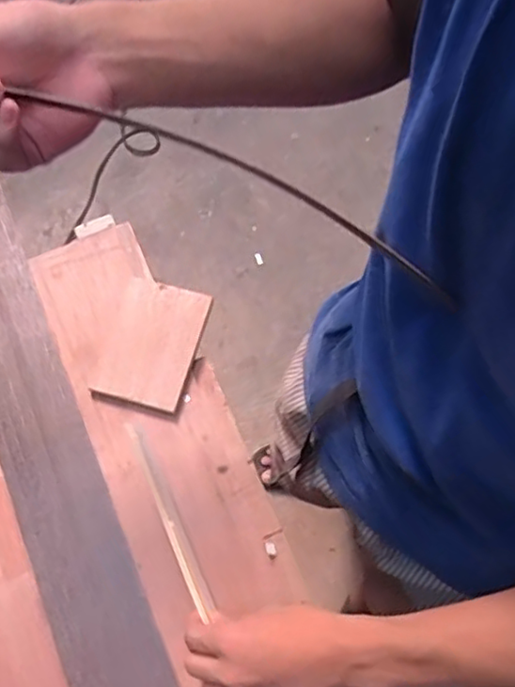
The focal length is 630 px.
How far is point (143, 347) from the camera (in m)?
0.628
